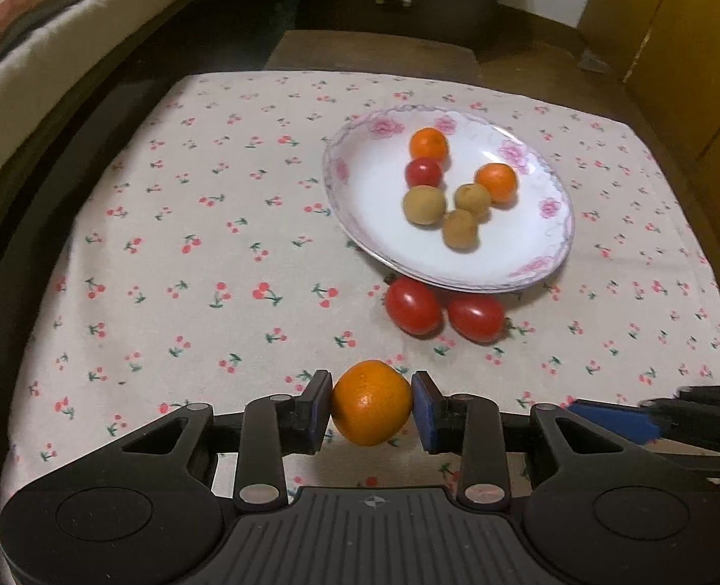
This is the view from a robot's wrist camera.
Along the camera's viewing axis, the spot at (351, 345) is 9 in out.
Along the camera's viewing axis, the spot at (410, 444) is 8 in out.
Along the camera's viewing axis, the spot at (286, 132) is 13 in out.
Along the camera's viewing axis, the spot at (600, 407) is 6 in out.
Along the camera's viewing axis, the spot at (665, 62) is 25 in out.
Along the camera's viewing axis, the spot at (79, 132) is 9 in out.
